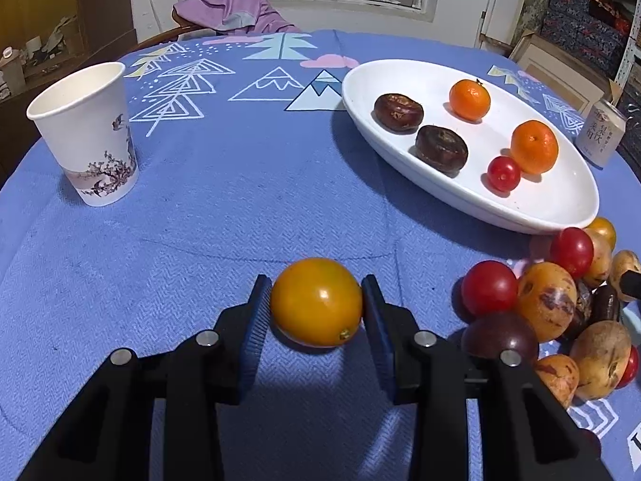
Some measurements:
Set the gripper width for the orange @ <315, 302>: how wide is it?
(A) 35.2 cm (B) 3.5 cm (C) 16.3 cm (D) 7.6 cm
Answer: B
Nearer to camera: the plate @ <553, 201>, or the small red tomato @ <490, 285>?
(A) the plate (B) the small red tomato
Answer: B
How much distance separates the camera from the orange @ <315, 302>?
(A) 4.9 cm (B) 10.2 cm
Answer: B
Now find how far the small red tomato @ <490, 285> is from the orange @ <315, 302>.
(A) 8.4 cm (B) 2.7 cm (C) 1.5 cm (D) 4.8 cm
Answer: A
